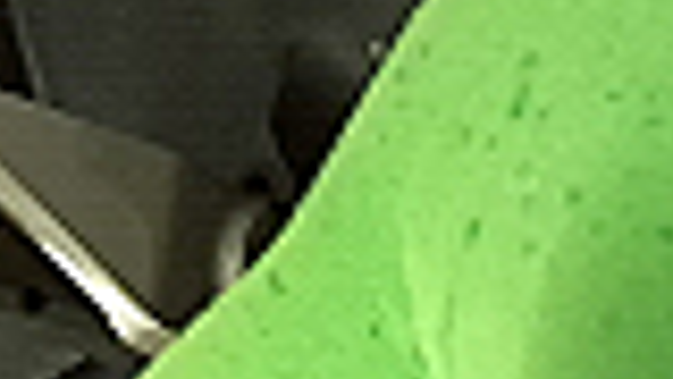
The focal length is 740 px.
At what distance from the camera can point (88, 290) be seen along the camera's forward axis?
255mm

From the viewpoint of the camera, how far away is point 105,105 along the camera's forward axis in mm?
440

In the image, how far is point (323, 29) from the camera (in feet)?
1.067

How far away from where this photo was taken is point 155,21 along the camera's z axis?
41.6cm

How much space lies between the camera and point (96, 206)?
0.863 feet

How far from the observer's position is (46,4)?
1.534 feet

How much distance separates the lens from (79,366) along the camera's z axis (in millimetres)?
290

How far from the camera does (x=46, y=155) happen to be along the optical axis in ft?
0.864

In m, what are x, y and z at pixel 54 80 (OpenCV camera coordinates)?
(-0.171, -0.067, 0.465)

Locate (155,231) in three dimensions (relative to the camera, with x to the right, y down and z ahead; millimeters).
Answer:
(-64, 15, 272)

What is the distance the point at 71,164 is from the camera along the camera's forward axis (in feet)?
0.878
